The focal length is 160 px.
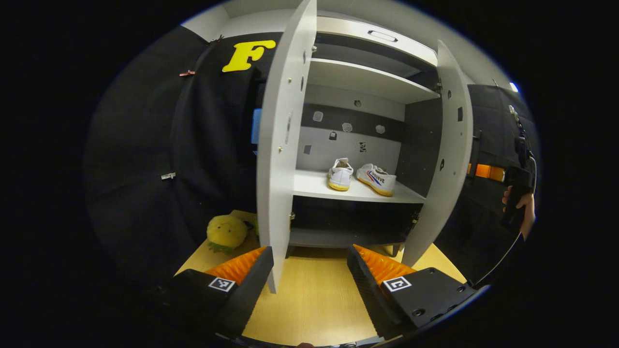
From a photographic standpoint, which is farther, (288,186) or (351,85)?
(351,85)

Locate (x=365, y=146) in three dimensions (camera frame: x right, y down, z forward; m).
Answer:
(0.255, -0.154, 0.654)

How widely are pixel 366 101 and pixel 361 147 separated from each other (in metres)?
0.251

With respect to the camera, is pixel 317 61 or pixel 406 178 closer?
pixel 317 61

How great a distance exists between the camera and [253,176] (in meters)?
0.786

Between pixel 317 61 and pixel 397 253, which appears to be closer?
pixel 317 61

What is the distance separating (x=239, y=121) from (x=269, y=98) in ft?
2.295

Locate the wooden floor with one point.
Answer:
(314, 299)

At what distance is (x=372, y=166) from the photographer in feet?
1.676

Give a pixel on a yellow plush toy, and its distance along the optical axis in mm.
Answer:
[227, 232], 499 mm

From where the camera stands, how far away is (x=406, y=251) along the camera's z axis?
1.416ft

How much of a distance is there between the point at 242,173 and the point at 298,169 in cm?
34.1

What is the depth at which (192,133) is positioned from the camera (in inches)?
26.87

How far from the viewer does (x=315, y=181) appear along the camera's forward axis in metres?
0.513

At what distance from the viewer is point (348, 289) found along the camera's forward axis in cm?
36.9

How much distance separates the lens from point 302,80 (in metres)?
0.259

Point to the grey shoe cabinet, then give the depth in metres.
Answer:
[358,194], 0.444 metres

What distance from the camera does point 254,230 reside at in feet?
2.101

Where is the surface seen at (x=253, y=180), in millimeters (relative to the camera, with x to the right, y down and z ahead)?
(-300, 26, 792)

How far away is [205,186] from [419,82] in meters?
1.303
